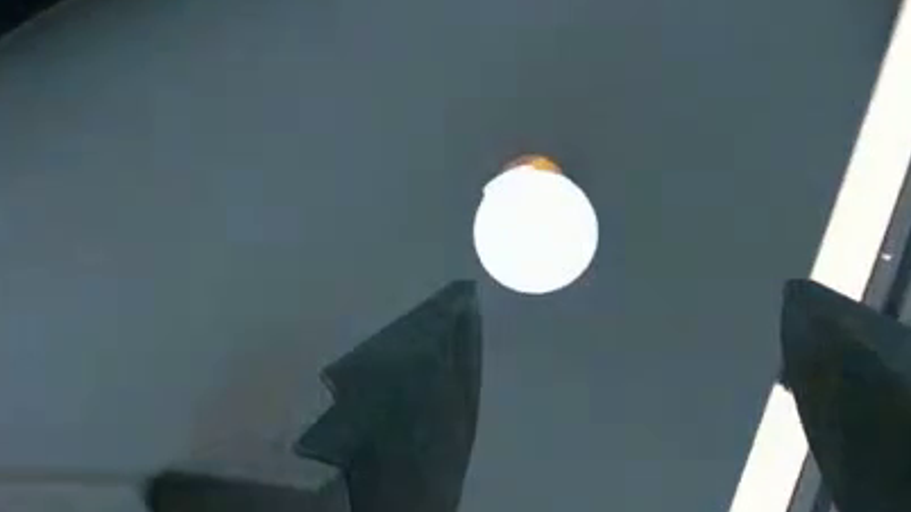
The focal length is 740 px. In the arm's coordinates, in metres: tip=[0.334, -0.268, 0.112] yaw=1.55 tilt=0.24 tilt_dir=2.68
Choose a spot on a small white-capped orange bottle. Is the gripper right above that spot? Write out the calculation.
Small white-capped orange bottle: pixel (535, 232)
Going straight down, the gripper lands at: (583, 247)
Offset right in the image ≈ -0.010 m
Offset up in the image ≈ 0.004 m
Image right, in the arm's axes = (cos(yaw), sin(yaw)) = (cos(1.55), sin(1.55)) = (0.021, 1.000)
Image up, in the arm's axes = (-sin(yaw), cos(yaw)) = (-1.000, 0.021)
Move = offset right * image right + offset up * image up = -0.010 * (0.021, 1.000) + 0.004 * (-1.000, 0.021) = (-0.004, -0.010) m
New position = tip + move = (0.334, -0.268) + (-0.004, -0.010) = (0.330, -0.278) m
Length of the move = sqrt((-0.004)^2 + (-0.010)^2) = 0.011 m
Lined up (within 0.02 m)? 0.011 < 0.02, so yes
